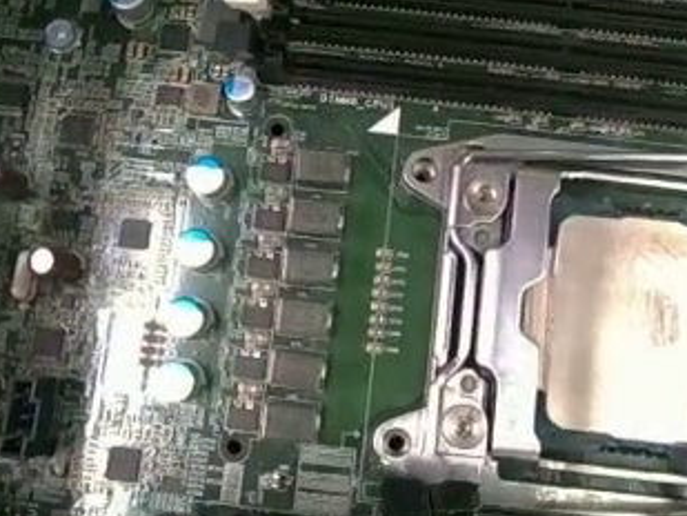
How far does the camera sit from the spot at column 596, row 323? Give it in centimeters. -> 17.5 cm
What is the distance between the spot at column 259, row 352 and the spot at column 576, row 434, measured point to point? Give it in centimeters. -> 6.5 cm
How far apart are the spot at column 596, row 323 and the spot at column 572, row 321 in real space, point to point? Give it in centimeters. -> 0.5 cm
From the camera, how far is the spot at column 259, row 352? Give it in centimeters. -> 18.2 cm
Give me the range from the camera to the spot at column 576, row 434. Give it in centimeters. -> 17.4 cm
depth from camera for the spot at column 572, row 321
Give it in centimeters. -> 17.5 cm
